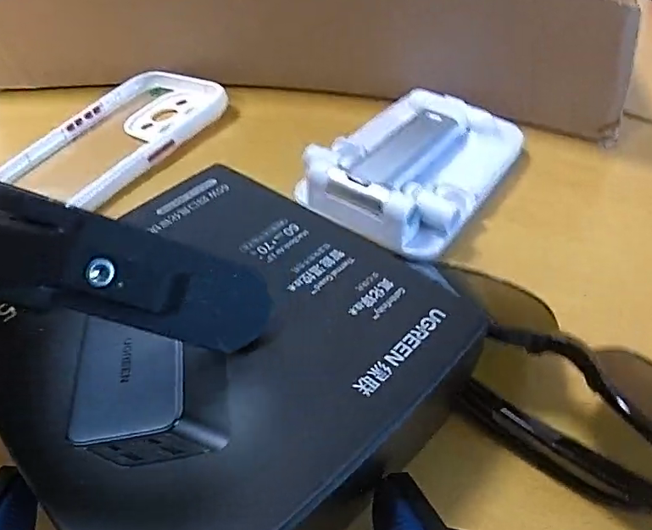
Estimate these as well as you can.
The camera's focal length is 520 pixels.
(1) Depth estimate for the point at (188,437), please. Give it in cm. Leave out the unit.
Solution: 9.7
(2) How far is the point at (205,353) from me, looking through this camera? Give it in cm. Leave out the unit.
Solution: 11.3
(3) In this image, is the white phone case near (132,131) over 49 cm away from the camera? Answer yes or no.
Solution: no
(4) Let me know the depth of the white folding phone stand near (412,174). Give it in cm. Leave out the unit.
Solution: 19.8
